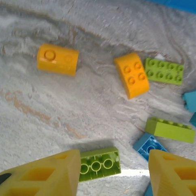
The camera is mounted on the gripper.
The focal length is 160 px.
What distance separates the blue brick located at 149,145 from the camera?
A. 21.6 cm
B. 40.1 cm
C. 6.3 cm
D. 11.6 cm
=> A
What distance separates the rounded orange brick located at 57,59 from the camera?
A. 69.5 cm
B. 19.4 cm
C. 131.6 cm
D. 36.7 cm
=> B
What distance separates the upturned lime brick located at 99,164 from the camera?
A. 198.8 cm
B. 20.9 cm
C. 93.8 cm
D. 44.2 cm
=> B
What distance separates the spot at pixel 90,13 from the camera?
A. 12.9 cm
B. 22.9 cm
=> B
